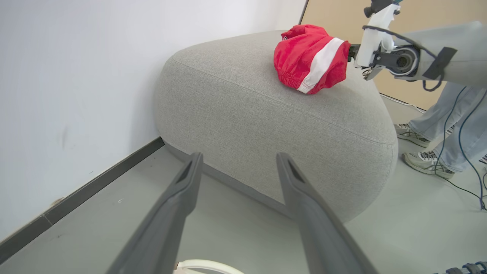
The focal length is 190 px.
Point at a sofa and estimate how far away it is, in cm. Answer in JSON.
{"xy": [266, 113], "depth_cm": 35.3}
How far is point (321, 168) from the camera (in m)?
0.341
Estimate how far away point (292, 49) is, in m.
0.335
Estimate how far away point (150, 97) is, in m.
0.494
